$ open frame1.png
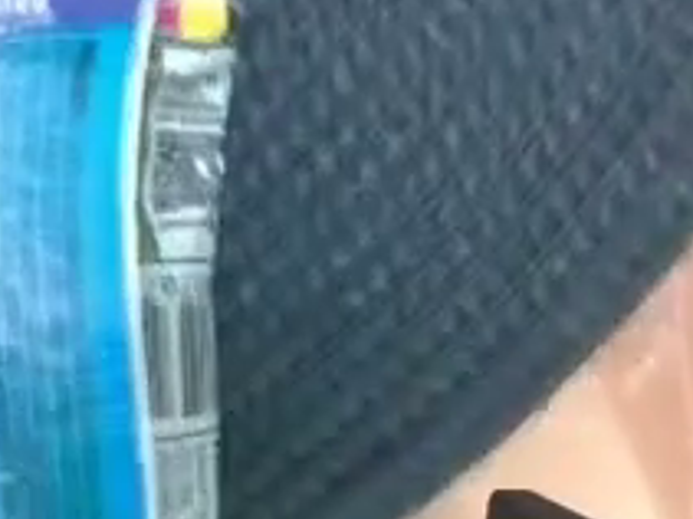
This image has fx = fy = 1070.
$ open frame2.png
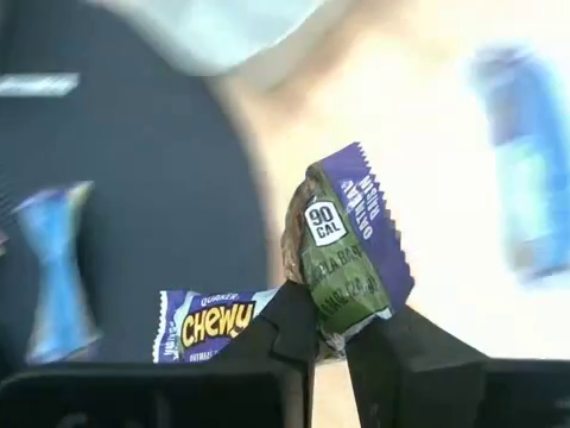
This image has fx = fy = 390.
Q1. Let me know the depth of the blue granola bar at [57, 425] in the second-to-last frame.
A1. 11.1 cm from the camera.

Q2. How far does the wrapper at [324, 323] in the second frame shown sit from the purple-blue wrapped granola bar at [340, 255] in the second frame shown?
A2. 1.5 cm or so.

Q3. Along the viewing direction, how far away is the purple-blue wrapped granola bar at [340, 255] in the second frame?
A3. Roughly 8.1 cm.

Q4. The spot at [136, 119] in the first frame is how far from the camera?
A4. About 11.3 cm from the camera.

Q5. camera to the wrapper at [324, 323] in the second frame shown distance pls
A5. 8.2 cm.

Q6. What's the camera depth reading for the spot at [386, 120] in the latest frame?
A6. I'd say 24.4 cm.

